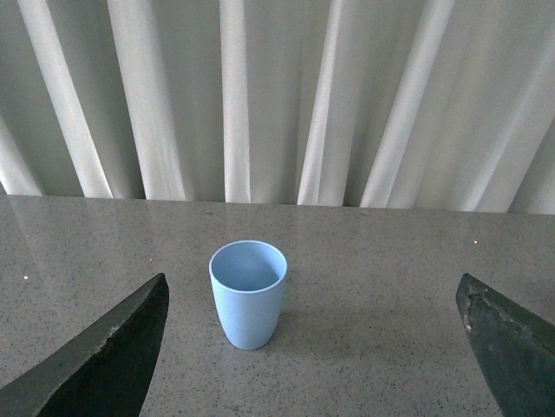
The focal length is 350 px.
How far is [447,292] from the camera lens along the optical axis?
0.469 meters

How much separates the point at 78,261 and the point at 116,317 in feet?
1.639

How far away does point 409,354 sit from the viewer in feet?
1.264

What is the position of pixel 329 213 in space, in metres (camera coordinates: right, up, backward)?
(0.094, 0.001, -0.636)

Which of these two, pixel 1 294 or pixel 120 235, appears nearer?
pixel 1 294

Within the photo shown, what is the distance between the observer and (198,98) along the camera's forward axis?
56.4cm

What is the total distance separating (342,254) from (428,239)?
6.30 inches

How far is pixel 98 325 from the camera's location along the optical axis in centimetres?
7.5

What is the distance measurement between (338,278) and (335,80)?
0.289m

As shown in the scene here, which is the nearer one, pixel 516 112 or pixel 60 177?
pixel 516 112

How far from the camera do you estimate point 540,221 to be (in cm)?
63.1

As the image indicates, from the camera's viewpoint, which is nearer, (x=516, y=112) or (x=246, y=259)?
(x=246, y=259)

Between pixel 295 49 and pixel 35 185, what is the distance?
21.17 inches

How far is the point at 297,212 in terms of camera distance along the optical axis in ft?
2.086

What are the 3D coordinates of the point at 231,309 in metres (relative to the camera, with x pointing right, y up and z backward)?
(-0.045, -0.092, -0.332)

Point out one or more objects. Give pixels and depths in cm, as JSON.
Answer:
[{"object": "blue cup", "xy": [249, 294], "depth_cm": 31.4}]

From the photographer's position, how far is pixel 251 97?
53.5 cm

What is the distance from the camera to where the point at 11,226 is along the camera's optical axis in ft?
1.889
